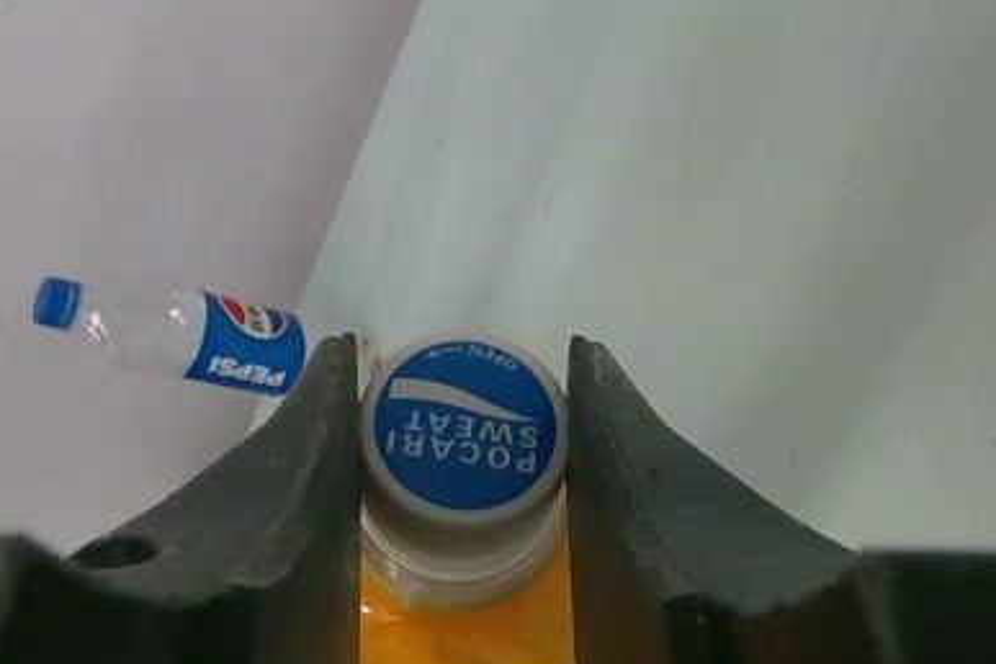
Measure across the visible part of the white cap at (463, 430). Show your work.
Physical size ≈ 3.6 cm
Edge pixels: (463, 335), (463, 595)
Size in pixels = 595 - 335 = 260 px
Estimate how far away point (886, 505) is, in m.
0.430
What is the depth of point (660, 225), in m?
0.573
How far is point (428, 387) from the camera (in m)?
0.128
